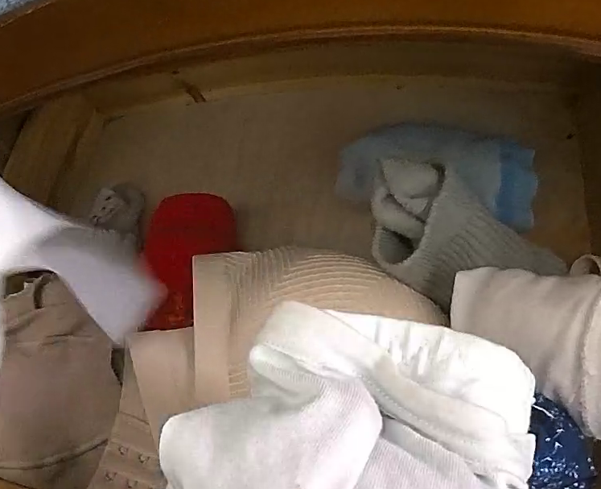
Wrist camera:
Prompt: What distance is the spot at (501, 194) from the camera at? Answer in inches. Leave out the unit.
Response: 8.1

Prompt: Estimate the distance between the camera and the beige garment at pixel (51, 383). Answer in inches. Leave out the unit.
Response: 8.7

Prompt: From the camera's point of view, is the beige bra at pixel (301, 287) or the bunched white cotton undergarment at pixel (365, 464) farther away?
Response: beige bra

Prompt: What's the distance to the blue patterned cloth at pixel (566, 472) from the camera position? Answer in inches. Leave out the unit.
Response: 4.6

